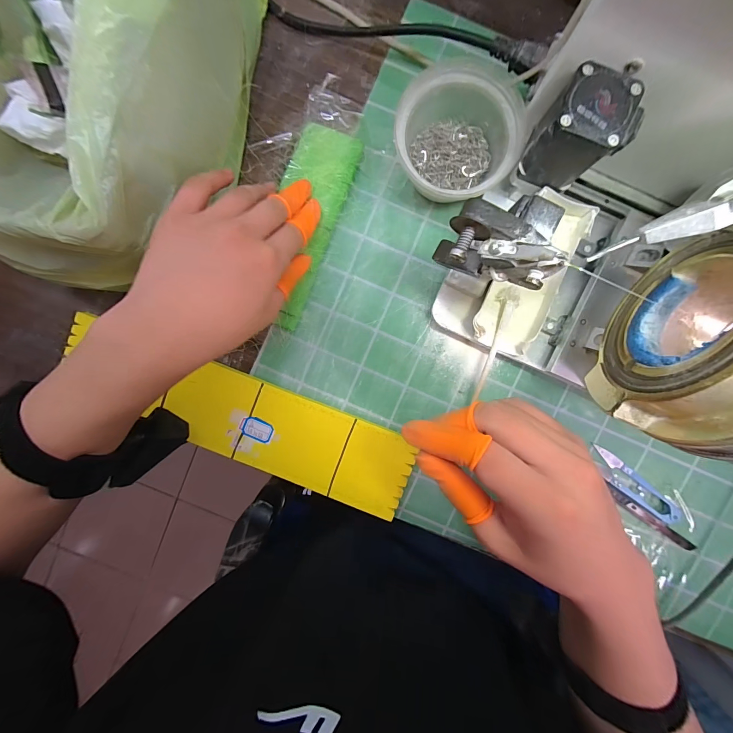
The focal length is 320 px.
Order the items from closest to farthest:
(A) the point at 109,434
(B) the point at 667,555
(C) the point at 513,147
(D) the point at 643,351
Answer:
1. (D) the point at 643,351
2. (A) the point at 109,434
3. (C) the point at 513,147
4. (B) the point at 667,555

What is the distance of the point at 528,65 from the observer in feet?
0.800

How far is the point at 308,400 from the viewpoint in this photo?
31.1 cm

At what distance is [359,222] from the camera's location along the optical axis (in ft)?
1.004

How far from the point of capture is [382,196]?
0.306 metres

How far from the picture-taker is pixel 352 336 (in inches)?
12.37

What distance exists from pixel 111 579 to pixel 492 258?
1432mm

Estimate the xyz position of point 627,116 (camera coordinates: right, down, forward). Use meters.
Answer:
(0.156, -0.149, 0.193)

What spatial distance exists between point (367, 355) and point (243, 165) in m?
0.214

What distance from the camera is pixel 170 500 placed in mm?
1036

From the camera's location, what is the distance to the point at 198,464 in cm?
103.5

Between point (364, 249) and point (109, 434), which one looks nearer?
point (109, 434)

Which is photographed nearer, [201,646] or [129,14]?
[129,14]

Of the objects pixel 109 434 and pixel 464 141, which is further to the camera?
pixel 464 141

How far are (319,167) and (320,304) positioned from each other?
0.401 feet

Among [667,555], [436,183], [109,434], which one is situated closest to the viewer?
[109,434]

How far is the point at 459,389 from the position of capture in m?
0.318

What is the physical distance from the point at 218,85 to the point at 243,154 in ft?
0.175

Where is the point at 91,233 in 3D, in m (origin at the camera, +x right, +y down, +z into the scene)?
(-0.172, -0.083, 0.202)

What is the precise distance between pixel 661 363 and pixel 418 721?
41.5 centimetres

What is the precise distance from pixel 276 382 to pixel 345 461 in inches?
4.06

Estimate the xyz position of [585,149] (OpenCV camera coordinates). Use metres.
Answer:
(0.137, -0.136, 0.202)

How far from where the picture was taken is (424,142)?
28.4 cm
